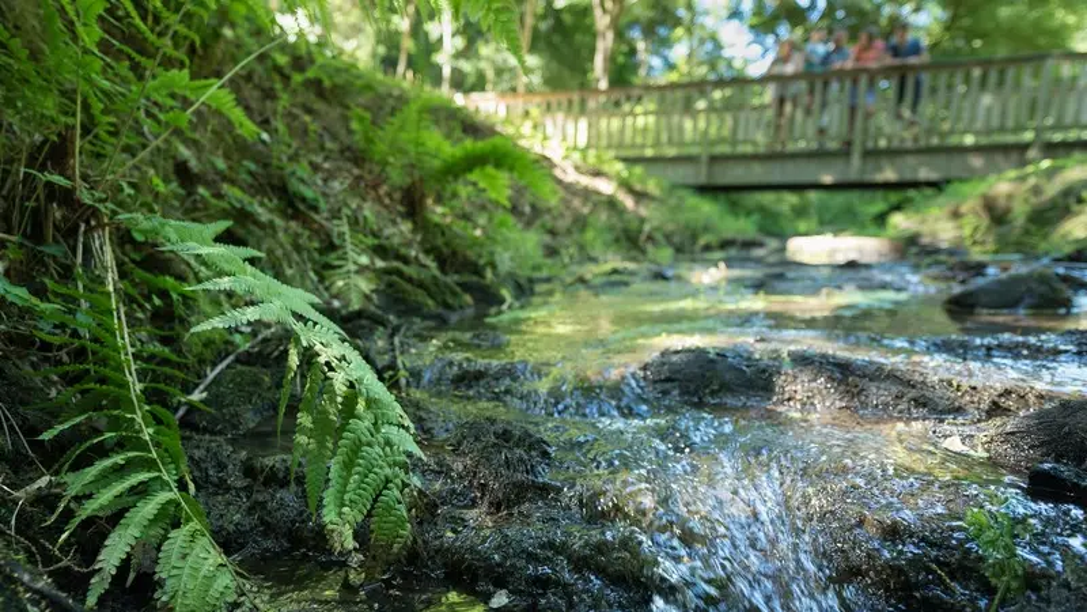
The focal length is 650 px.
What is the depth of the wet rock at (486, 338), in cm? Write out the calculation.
Edge pixels: (469, 338), (507, 338)
Actual size ≈ 21.8 cm
Size in the image = 507 - 469 = 38 px
Depth = focal length × actual size / size in the image = 650 × 21.8 / 38 = 372.9 cm
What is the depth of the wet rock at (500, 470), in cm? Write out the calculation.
Edge pixels: (447, 445), (550, 445)
Actual size ≈ 30.9 cm
Size in the image = 550 - 447 = 103 px
Depth = focal length × actual size / size in the image = 650 × 30.9 / 103 = 195.0 cm
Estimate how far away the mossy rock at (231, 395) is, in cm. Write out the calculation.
Edge pixels: (190, 410), (275, 410)
Actual size ≈ 30.5 cm
Size in the image = 275 - 190 = 85 px
Depth = focal length × actual size / size in the image = 650 × 30.5 / 85 = 233.2 cm
